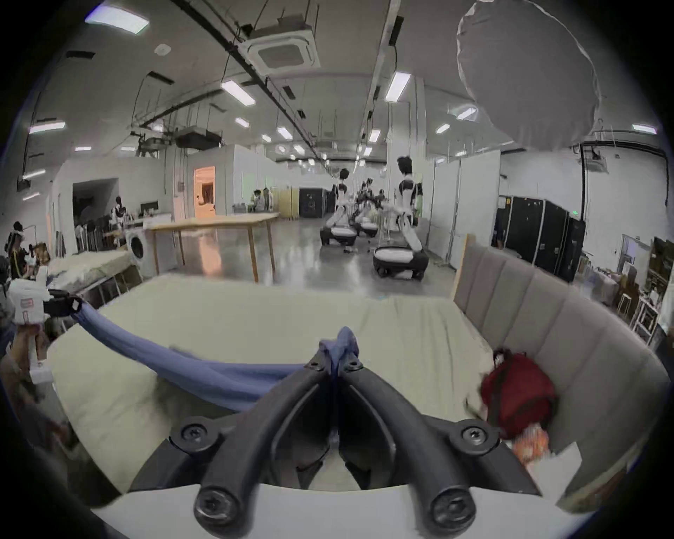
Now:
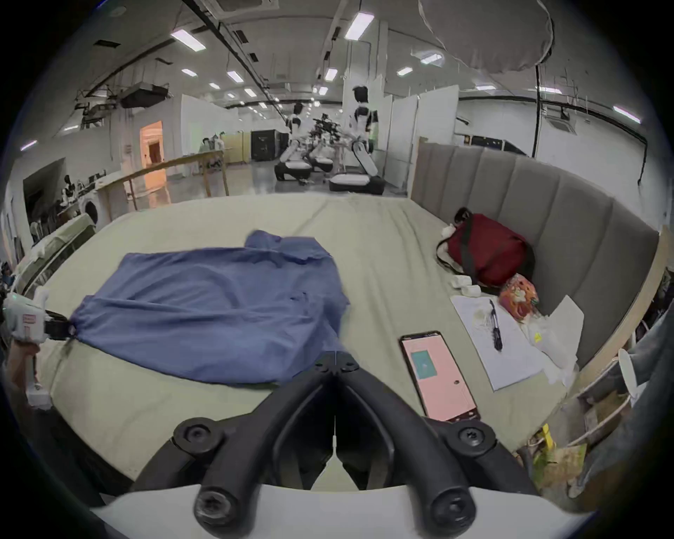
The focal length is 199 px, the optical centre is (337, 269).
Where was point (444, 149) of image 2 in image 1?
[494, 257]
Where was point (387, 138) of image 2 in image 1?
[430, 206]
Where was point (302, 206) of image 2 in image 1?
[344, 319]
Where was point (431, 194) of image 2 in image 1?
[476, 303]
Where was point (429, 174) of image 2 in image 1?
[475, 281]
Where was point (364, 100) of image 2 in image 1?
[409, 172]
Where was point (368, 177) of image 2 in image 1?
[411, 253]
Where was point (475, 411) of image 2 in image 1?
out of view
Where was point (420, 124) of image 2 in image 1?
[462, 193]
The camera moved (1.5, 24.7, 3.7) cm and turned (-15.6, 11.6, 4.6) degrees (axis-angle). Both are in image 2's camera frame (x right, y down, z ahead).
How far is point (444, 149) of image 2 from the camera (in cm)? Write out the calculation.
In image 1: (494, 257)
Lens distortion: too large to triangulate
Depth by eye ≈ 69.2 cm
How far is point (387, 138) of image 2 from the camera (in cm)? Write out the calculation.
In image 1: (430, 206)
Lens distortion: too large to triangulate
Depth by eye ≈ 344.9 cm
